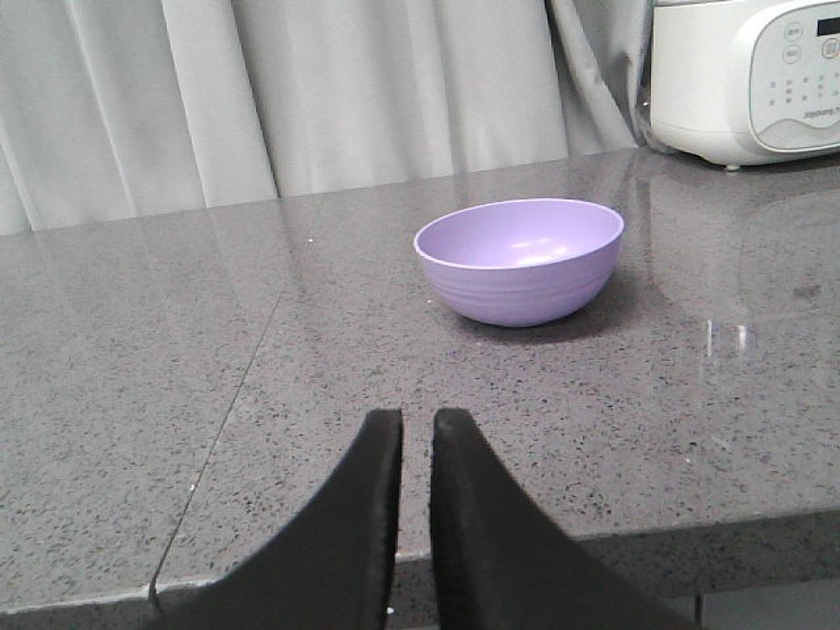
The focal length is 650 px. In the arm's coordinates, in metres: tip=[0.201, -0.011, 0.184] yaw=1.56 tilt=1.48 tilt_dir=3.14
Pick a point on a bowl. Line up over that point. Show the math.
Bowl: pixel (505, 285)
Spot straight below the gripper: (418, 456)
Gap right in the picture ≈ 0.046 m
Gap up in the picture ≈ 0.238 m
Picture right, in the arm's axes = (cos(yaw), sin(yaw)) = (cos(1.56), sin(1.56)) = (0.011, 1.000)
Picture up, in the arm's axes = (-sin(yaw), cos(yaw)) = (-1.000, 0.011)
Move = gap right × picture right + gap up × picture up = 0.046 × (0.011, 1.000) + 0.238 × (-1.000, 0.011) = (-0.237, 0.049) m
New position = tip + move = (0.201, -0.011) + (-0.237, 0.049) = (-0.036, 0.038) m
Length of the move = √((-0.237)² + 0.049²) = 0.242 m
Lined up before moving (within 0.02 m)? 0.242 ≥ 0.02, so no
